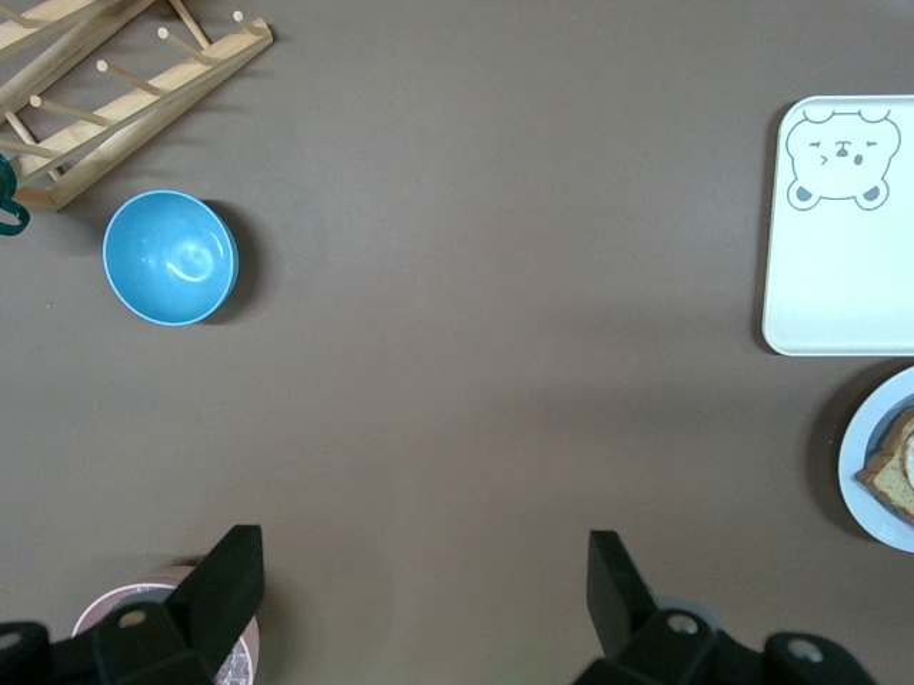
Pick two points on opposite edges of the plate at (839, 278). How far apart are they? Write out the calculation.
Actual span ≈ 26.6 cm
Edges: (838, 97), (838, 354)
Apparent span = 354 − 97 = 257 px
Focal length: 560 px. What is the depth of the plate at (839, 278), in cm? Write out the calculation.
Depth = focal length × actual span / apparent span = 560 × 26.6 / 257 = 58.0 cm
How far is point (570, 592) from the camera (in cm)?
65.1
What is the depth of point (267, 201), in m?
0.592
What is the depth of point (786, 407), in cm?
61.2
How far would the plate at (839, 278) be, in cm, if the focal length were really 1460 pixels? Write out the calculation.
Depth = focal length × actual span / apparent span = 1460 × 26.6 / 257 = 151.1 cm
